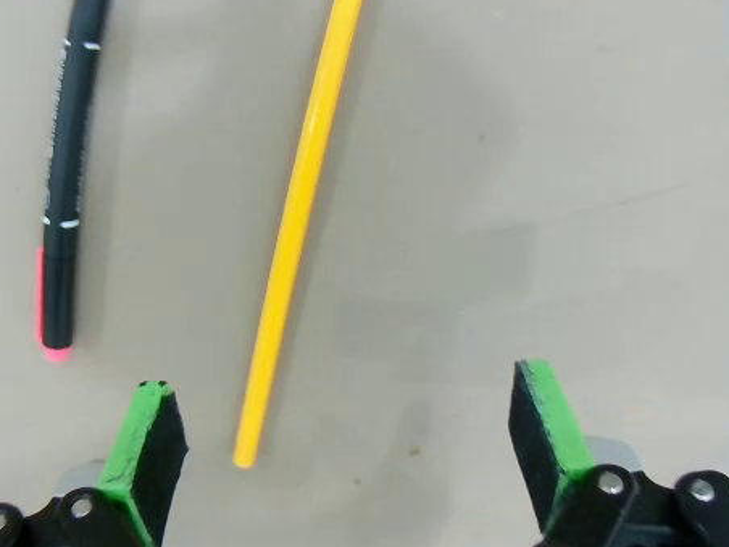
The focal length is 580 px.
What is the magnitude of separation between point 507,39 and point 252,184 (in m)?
0.090

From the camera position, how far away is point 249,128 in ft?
0.533

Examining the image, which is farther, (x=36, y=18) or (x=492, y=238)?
(x=492, y=238)

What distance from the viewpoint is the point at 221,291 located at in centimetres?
18.1

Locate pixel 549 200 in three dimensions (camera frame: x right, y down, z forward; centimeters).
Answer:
(6.3, -2.4, 19.2)

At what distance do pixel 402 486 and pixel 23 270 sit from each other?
0.541 ft

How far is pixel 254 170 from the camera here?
0.550 feet

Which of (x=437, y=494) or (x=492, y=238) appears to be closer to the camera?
(x=492, y=238)

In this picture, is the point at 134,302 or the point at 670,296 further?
the point at 670,296

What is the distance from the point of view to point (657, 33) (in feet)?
0.576

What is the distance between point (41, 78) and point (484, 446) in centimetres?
20.8

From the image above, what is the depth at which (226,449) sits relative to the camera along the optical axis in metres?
0.205

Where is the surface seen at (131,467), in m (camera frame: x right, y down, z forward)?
(-0.043, 0.037, 0.100)

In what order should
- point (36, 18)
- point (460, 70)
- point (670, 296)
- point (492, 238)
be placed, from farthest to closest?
point (670, 296) > point (492, 238) > point (460, 70) > point (36, 18)

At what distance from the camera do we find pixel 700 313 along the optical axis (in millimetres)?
229

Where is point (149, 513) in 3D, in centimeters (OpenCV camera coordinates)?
(-4.0, 4.6, 10.0)

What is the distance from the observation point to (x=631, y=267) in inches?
8.28

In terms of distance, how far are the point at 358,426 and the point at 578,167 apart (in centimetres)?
12.1

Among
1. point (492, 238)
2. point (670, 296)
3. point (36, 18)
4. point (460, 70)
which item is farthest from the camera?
point (670, 296)

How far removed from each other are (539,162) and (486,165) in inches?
0.77

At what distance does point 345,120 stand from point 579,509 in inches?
4.85

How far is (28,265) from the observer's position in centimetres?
16.4

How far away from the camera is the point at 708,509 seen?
0.082m
